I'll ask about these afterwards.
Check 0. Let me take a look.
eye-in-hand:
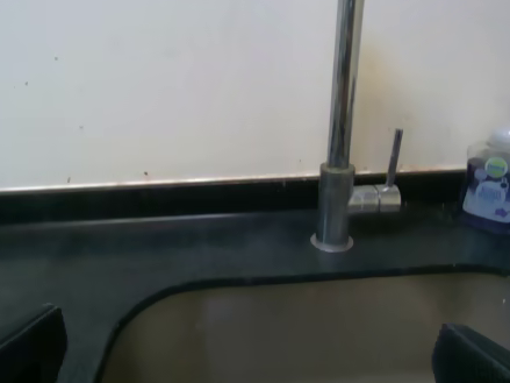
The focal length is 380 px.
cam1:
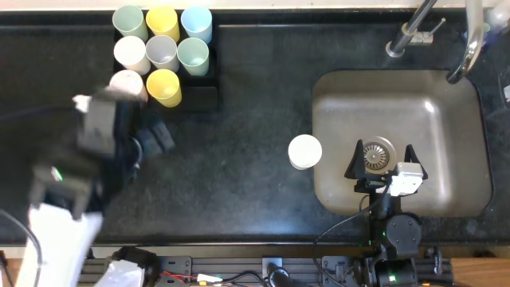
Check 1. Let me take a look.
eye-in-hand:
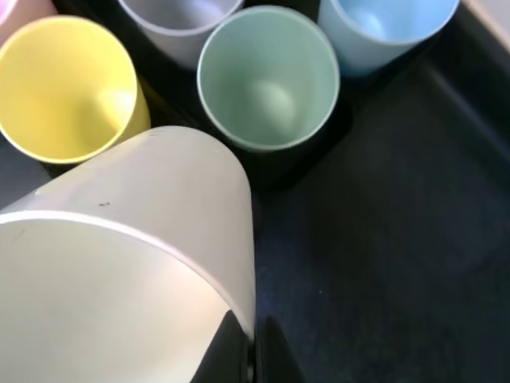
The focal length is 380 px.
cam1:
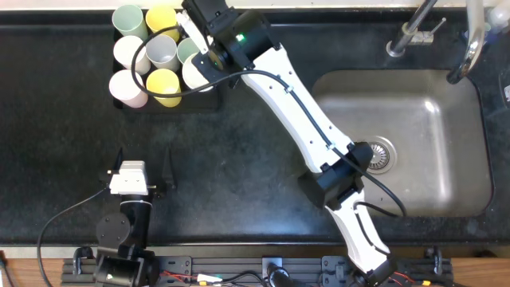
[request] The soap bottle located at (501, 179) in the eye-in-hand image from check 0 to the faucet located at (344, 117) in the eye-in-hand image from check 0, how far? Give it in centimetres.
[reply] 21.0 cm
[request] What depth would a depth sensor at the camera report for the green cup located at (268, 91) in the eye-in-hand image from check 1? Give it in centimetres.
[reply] 26.0 cm
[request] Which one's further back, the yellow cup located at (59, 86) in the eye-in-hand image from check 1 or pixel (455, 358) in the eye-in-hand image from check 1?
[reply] Pixel (455, 358) in the eye-in-hand image from check 1
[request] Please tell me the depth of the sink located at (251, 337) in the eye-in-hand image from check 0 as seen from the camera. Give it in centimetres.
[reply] 40.3 cm
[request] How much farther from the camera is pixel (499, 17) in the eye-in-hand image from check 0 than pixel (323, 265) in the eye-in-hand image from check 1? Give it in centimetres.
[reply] 17.1 cm
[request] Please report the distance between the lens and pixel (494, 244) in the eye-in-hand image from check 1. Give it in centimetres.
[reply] 28.9 cm
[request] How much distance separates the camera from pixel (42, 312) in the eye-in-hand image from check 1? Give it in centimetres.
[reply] 11.1 cm
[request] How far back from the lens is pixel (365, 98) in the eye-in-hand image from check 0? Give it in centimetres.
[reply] 47.9 cm
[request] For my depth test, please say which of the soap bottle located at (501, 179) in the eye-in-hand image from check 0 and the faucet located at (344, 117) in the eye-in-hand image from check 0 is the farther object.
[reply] The soap bottle
